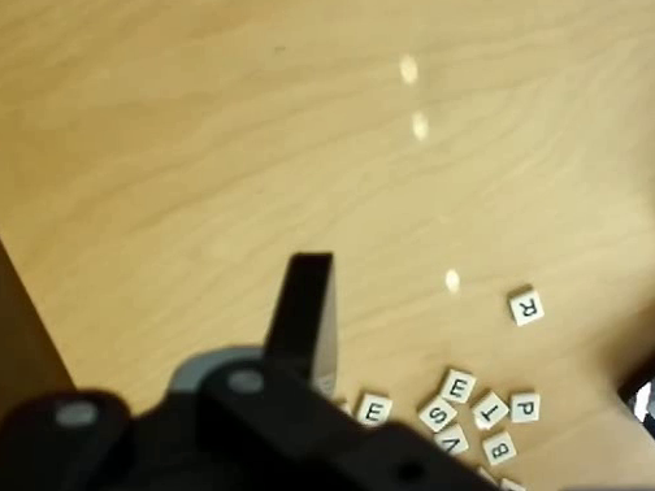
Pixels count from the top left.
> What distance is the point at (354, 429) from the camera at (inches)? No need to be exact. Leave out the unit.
4
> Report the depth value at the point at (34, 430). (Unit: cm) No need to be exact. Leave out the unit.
11
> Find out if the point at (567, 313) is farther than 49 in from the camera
no
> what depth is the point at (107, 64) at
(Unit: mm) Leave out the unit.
506
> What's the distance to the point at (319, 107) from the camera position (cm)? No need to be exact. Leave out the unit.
53
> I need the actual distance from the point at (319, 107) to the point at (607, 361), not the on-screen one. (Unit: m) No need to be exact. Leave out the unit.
0.26
